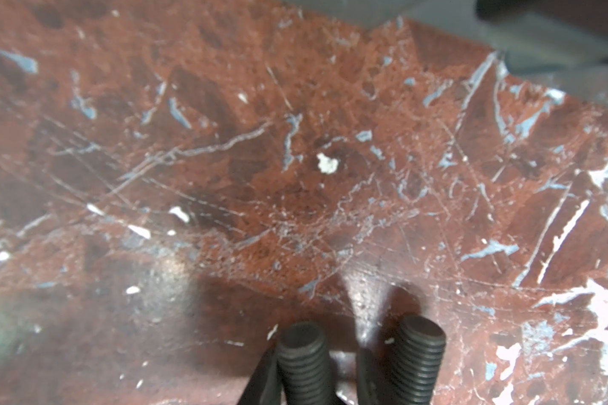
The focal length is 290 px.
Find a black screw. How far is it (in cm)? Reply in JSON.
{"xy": [418, 350], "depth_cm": 8.9}
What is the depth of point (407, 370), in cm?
9.0
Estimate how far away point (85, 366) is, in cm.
8.6
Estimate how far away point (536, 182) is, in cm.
9.6
